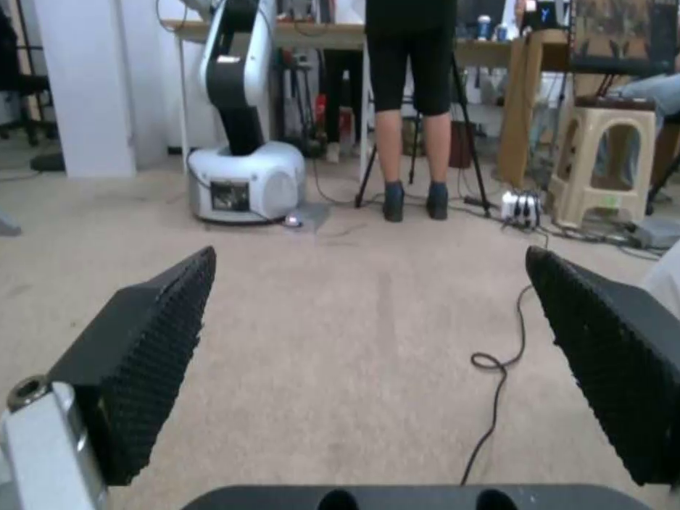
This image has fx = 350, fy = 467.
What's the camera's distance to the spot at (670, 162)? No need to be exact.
2.0 meters
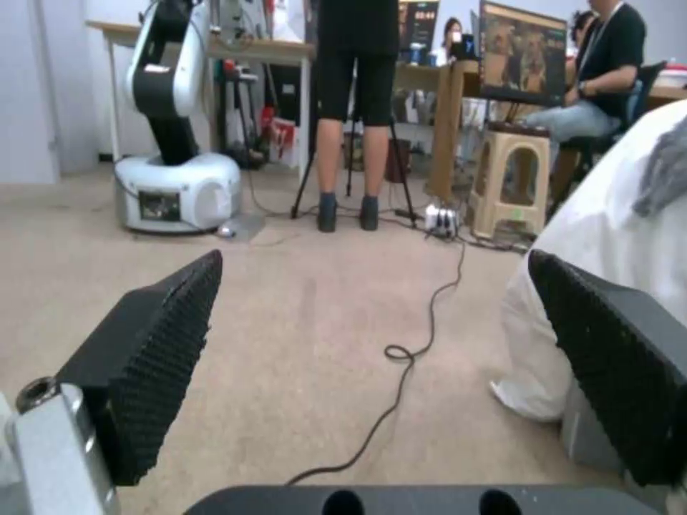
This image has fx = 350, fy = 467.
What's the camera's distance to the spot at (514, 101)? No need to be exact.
1.8 meters
